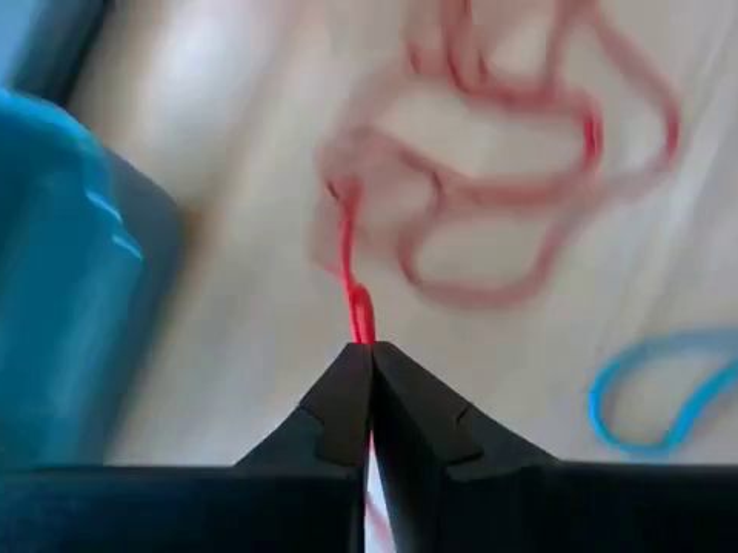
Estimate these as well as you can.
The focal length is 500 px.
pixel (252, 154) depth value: 8.0in
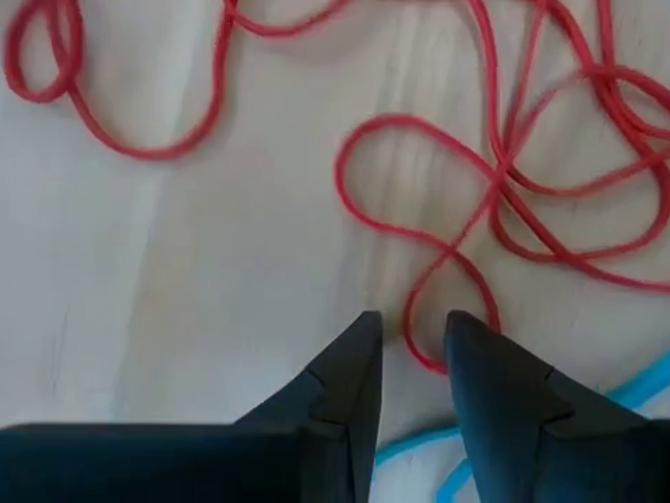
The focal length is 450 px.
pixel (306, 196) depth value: 4.5in
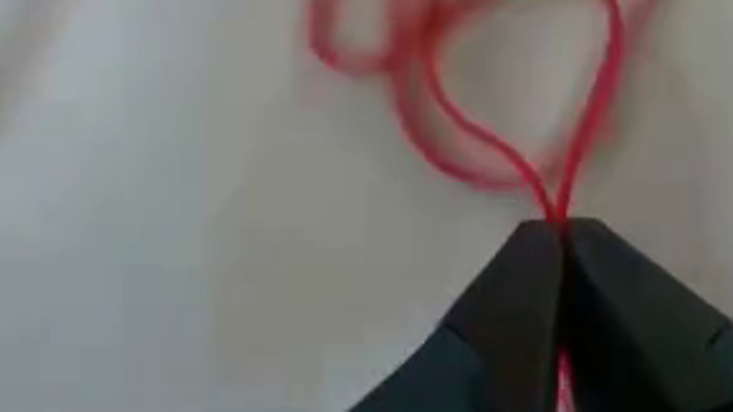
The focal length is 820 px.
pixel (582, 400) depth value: 3.5in
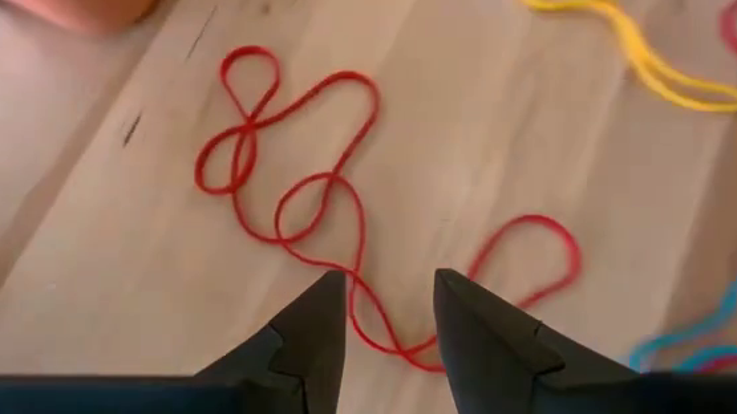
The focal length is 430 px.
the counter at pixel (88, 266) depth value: 6.0in
